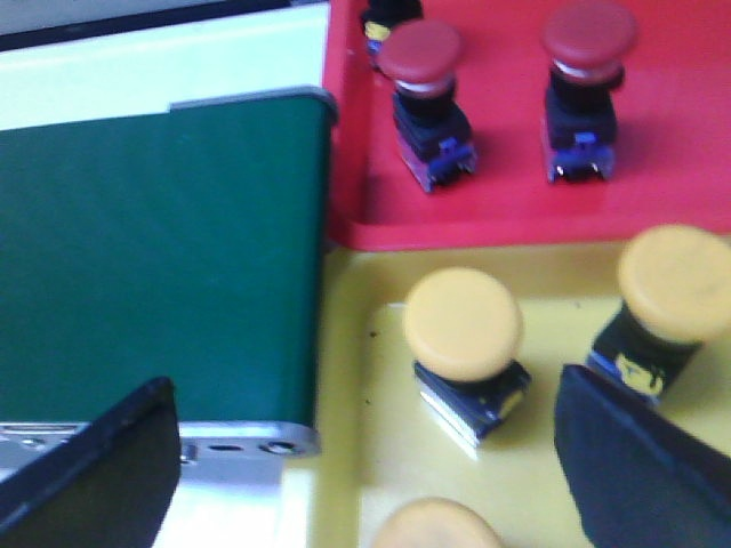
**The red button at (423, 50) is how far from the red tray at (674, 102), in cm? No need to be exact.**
around 15 cm

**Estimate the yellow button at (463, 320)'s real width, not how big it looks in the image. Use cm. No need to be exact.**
around 4 cm

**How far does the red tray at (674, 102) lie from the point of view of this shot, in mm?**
around 305 mm

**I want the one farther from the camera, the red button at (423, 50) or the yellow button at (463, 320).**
the red button

